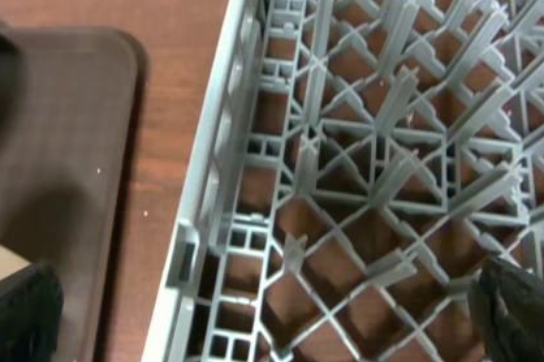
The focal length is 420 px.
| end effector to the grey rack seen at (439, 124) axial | 21.5 cm. |
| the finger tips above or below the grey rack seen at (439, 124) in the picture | Below. |
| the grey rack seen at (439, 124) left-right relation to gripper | Right. |
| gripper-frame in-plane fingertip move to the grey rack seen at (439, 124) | Right by 13.0 cm; down by 4.6 cm. |
